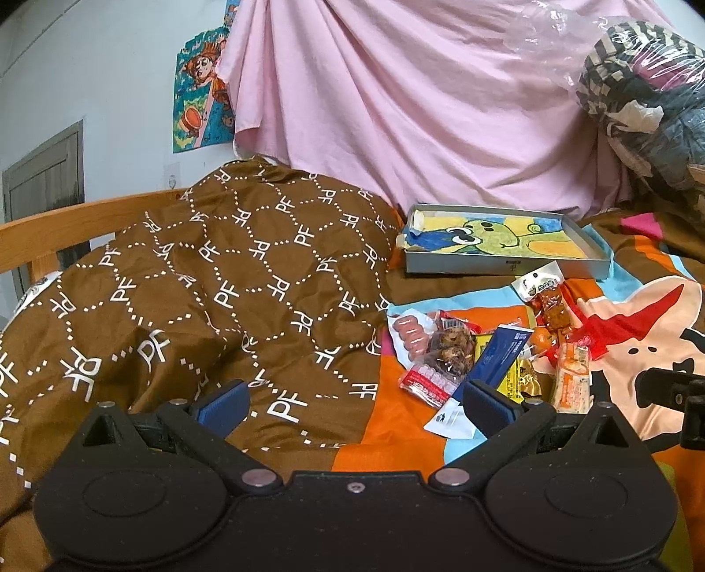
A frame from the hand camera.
Input: i need the depth for the spot at (334,204)
I need it in cm. Say it as you would aloud.
Output: fifty-two centimetres
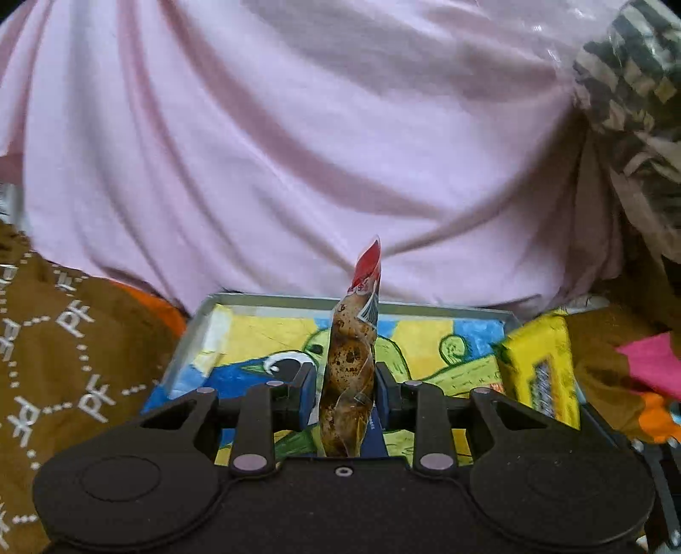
Input: i need the depth for the spot at (132,135)
I need it in cm. Say it as you would aloud.
Output: twenty-five centimetres
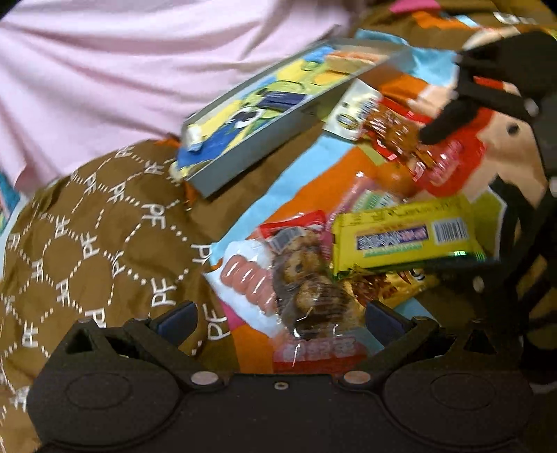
Input: i need the depth for the spot at (192,183)
I need it in cm. Say it as you would aloud.
Output: twenty-nine centimetres
